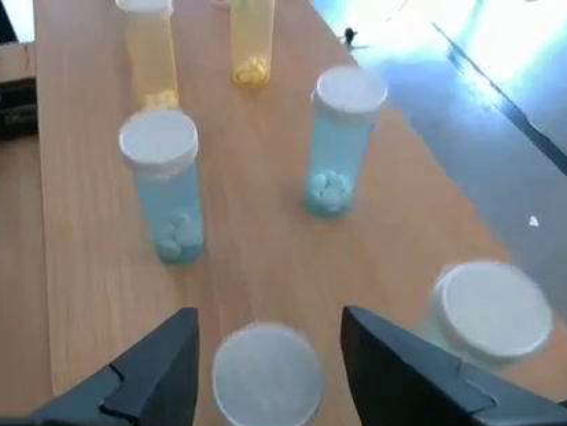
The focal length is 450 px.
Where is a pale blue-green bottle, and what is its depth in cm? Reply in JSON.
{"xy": [267, 392], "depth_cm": 9.7}
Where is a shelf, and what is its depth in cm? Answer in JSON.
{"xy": [83, 261], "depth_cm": 19.1}
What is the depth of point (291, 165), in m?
0.222
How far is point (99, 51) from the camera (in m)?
0.285
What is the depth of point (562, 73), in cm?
188.6
